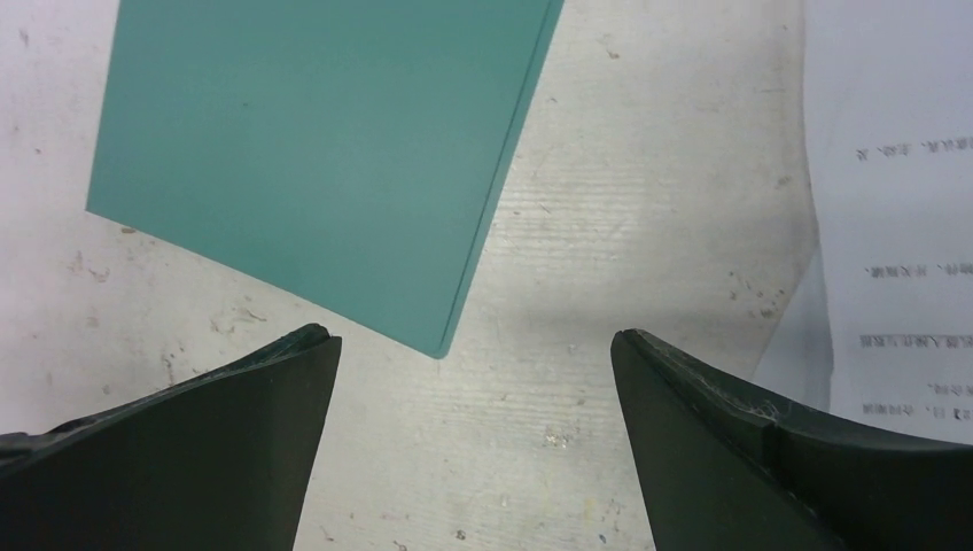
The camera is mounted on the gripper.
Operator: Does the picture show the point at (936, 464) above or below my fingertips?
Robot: The point at (936, 464) appears below the fingertips in the picture.
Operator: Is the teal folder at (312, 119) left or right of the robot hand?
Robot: Left, as far as I can tell.
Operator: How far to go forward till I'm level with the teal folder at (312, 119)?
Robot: 14.7 centimetres in the pointing direction.
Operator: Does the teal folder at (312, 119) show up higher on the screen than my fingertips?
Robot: Yes.
